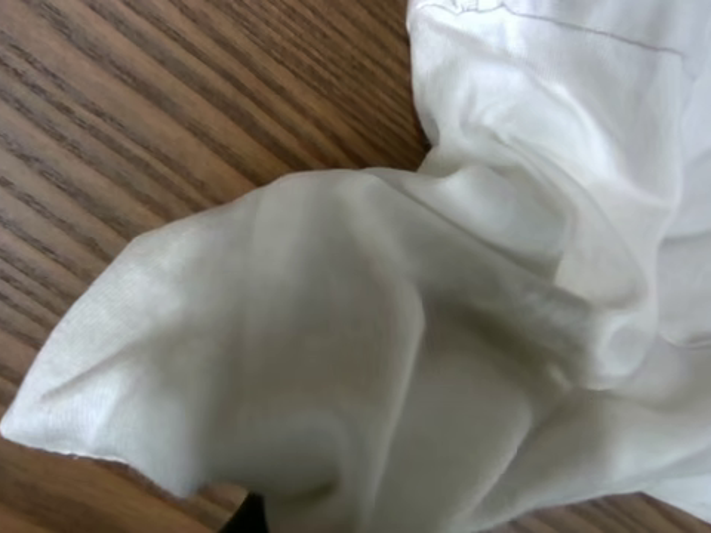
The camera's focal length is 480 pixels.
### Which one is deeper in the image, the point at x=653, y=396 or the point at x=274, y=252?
It would be the point at x=653, y=396.

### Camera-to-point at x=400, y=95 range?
I'd estimate 4.3 inches.

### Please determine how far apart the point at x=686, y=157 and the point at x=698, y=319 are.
About 1.9 inches, straight-line.

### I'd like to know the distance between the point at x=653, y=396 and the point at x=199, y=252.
5.4 inches

